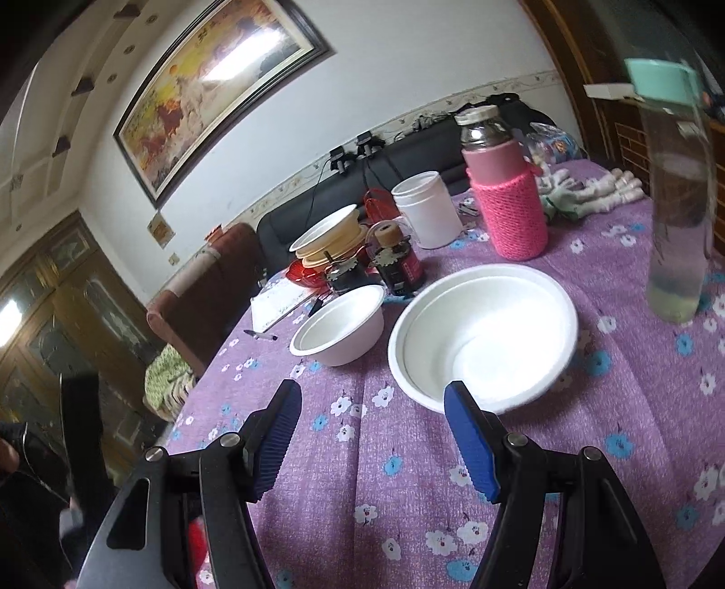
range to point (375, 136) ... 135.7 centimeters.
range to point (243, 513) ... 4.9 centimeters.
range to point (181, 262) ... 216.8 centimeters.
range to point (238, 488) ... 5.8 centimeters.
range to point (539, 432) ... 16.0 centimeters.
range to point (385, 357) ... 30.3 centimeters.
